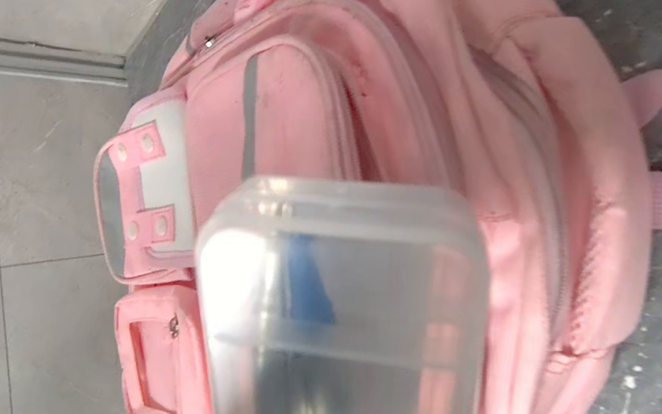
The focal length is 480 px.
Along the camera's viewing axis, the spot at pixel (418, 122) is 216 mm out.
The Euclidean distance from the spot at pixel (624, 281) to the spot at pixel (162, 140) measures 296 mm.
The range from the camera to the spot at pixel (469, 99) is 202 mm.
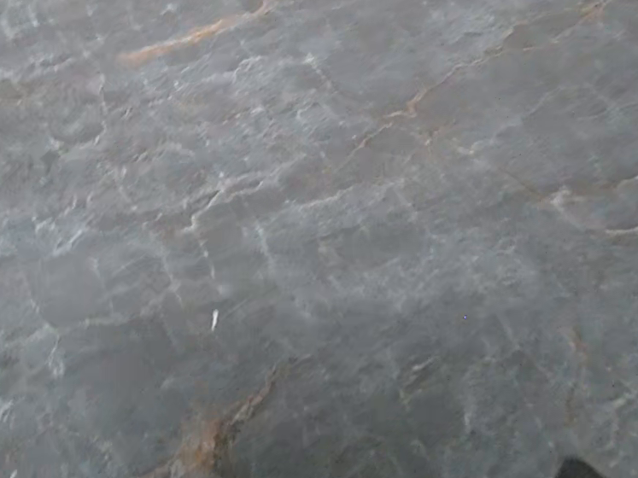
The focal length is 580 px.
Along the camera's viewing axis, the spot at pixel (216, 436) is 179 mm out.
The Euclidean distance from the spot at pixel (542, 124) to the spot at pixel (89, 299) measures 197 mm.
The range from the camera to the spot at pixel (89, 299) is 197 mm.
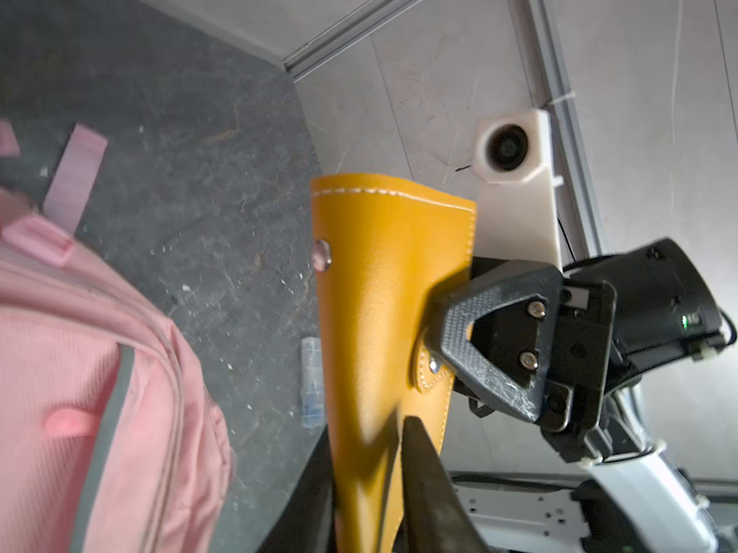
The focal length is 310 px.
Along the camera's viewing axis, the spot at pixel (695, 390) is 564 mm out.
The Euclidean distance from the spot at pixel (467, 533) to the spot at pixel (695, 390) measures 779 mm.
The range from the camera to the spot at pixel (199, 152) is 413 mm.
